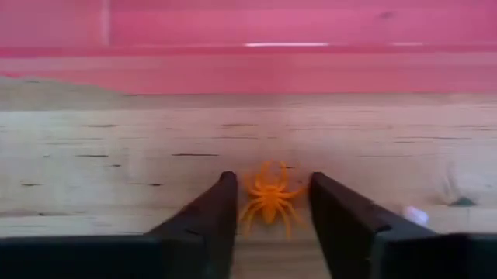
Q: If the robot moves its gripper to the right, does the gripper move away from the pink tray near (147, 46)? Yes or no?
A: Yes
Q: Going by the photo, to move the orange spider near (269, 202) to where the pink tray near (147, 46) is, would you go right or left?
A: Left
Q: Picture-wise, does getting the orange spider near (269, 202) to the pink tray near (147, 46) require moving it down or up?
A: Up
